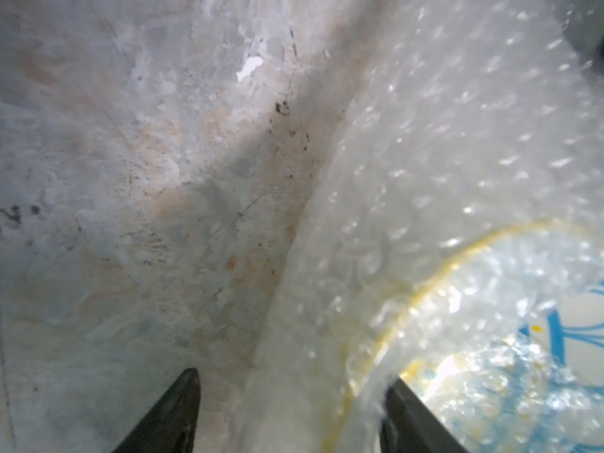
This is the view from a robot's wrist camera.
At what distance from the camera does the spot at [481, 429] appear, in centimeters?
10.9
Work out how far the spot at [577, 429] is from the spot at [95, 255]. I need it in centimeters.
19.7
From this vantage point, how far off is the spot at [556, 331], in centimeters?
10.7
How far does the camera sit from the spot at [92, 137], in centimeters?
7.6
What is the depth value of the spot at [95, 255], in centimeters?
7.9
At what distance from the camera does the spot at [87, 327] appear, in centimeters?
8.0
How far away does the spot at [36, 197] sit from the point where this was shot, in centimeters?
7.2
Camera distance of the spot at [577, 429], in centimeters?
11.1
